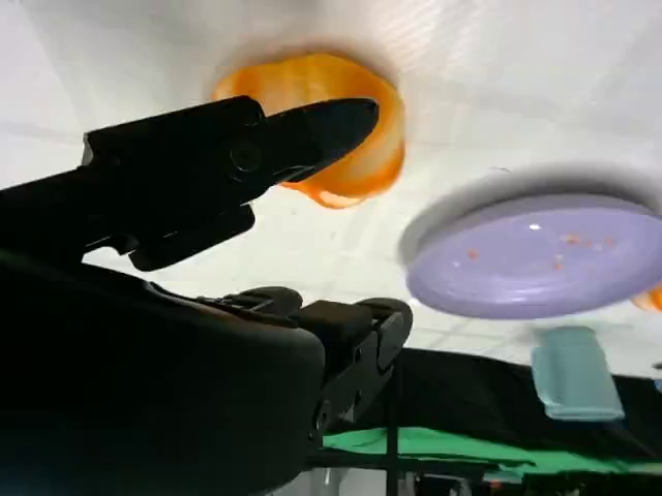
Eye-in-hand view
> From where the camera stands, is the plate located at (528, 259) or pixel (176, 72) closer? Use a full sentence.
Comparing how far the plate located at (528, 259) and pixel (176, 72) are from the camera, the nearer is pixel (176, 72).
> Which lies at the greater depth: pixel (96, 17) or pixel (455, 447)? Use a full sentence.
Comparing how far pixel (96, 17) and pixel (455, 447) are from the camera, the farther is pixel (455, 447).
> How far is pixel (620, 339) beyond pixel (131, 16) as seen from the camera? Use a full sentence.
Relative to pixel (131, 16), pixel (620, 339) is further back by 33.0 cm.
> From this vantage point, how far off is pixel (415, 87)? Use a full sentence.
Pixel (415, 87) is at a depth of 20.7 cm.
